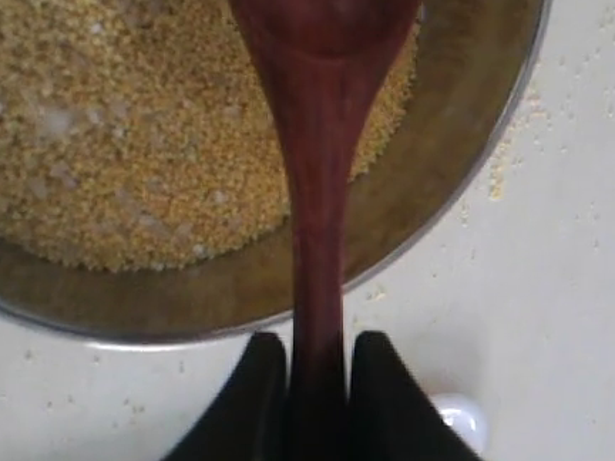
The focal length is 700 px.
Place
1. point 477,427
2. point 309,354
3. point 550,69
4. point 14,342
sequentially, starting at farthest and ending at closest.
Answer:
1. point 477,427
2. point 550,69
3. point 14,342
4. point 309,354

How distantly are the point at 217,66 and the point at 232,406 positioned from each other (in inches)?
3.28

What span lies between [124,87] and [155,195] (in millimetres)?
25

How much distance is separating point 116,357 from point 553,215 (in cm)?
17.3

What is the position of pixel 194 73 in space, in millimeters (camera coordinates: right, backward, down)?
(-24, -148, -33)

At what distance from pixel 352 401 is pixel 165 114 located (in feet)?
0.245

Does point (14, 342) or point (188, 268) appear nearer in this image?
point (188, 268)

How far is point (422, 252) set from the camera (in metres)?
0.259

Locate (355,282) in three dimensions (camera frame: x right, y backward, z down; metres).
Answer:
(0.011, -0.165, 0.012)

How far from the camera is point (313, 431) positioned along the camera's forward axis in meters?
0.101

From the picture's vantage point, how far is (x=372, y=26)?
0.109 metres

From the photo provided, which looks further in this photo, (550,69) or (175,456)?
(550,69)

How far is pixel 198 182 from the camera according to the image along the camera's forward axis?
159 mm

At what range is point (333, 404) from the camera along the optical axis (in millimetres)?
102

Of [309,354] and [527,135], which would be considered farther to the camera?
[527,135]

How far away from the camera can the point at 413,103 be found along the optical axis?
175 mm

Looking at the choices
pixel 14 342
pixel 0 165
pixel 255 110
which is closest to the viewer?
pixel 0 165

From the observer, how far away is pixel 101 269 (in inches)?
6.09

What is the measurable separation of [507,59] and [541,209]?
13.0 centimetres

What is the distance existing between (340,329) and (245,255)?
0.070 meters

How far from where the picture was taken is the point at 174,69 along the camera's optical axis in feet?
0.478

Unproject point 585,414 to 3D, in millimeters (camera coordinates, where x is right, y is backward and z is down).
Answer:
(142, -362, 94)

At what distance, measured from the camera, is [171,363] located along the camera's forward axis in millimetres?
236
